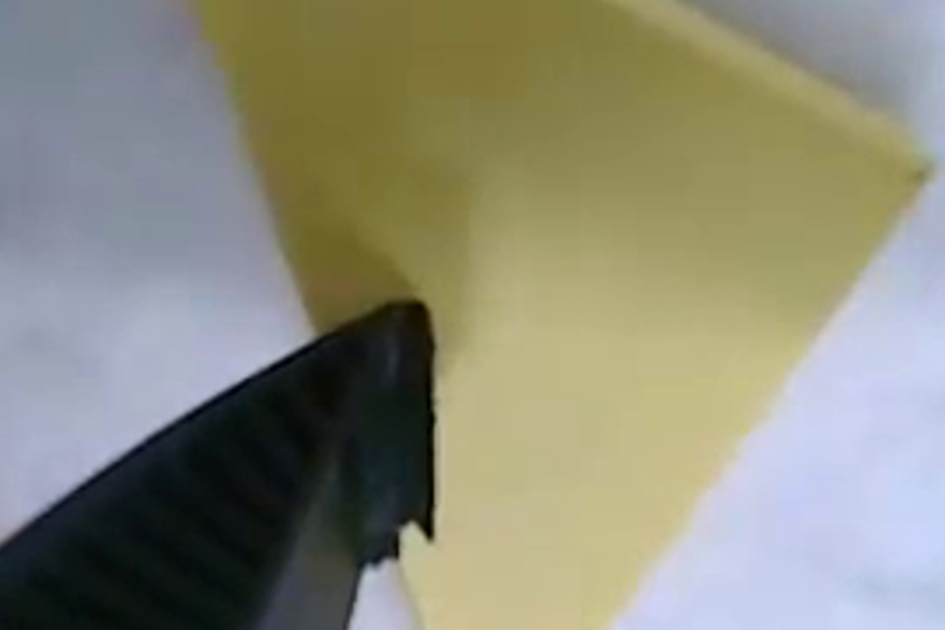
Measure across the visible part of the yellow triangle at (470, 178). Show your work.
Real size ~ 4.1 cm
Endpoints: (283, 246), (790, 63)
Apparent size = sqrt((790 - 283)**2 + (246 - 63)**2) = 539 px
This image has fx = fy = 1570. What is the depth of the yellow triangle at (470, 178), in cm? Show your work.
Distance from the camera = focal length * real size / apparent size = 1570 * 4.1 / 539 = 11.9 cm
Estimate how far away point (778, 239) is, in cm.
12.1
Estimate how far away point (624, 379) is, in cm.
12.6
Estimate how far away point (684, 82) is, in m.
0.12
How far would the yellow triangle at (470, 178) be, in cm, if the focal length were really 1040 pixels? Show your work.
Distance from the camera = focal length * real size / apparent size = 1040 * 4.1 / 539 = 7.9 cm
